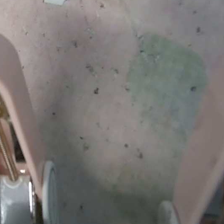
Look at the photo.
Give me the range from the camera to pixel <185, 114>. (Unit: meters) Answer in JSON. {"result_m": 0.131}
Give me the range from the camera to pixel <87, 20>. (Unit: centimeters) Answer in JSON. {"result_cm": 13.5}
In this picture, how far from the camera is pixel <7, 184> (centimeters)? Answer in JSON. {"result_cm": 9.3}
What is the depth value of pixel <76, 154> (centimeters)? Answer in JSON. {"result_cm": 12.6}
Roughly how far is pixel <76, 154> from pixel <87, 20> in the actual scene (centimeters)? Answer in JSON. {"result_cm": 5.8}
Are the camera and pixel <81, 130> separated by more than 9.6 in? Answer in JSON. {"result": false}
